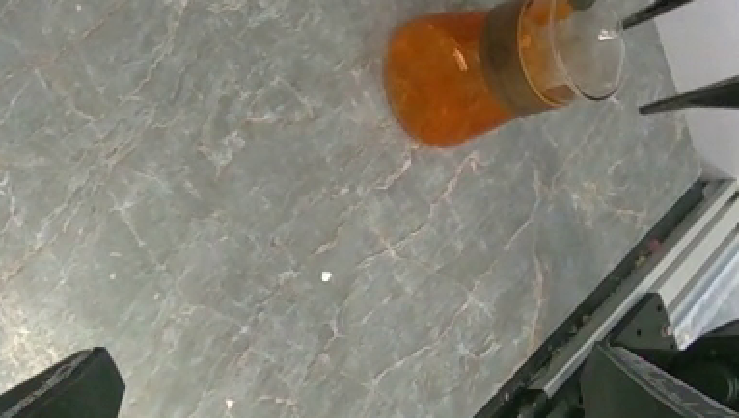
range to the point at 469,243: 596 millimetres
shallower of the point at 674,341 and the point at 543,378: the point at 543,378
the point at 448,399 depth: 565 millimetres
